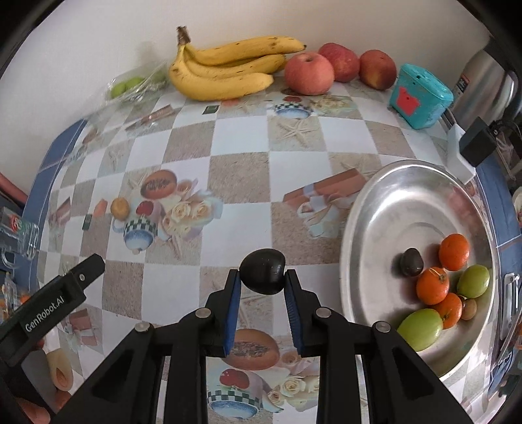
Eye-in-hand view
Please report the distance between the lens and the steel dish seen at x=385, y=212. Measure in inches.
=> It's roughly 6.9 in from the lens.
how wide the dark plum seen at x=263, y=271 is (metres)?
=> I'd put it at 0.025 m.
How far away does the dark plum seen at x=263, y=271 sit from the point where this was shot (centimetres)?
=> Approximately 10.7 cm.
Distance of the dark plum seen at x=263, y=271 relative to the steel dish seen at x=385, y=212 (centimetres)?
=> Estimated: 14.9 cm.
